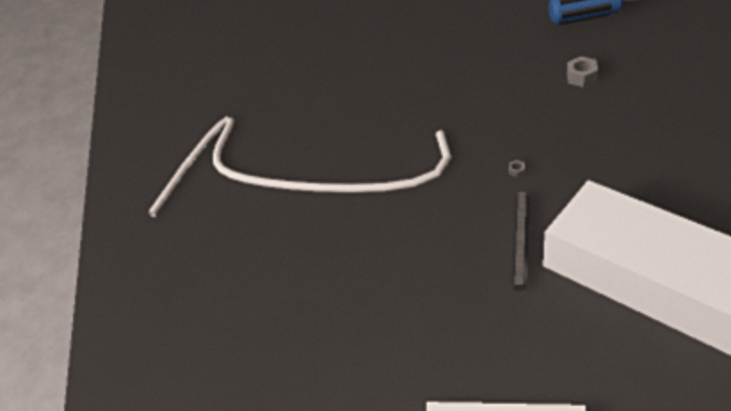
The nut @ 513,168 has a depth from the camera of 54.8 centimeters.
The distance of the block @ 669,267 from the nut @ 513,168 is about 13.6 centimeters.
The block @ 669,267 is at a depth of 44.2 centimeters.
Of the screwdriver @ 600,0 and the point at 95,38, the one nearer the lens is the screwdriver @ 600,0.
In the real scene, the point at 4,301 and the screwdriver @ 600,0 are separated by 156.9 centimeters, point to point.
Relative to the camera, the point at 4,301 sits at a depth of 177.6 centimeters.
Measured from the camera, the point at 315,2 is 72.0 centimeters away.
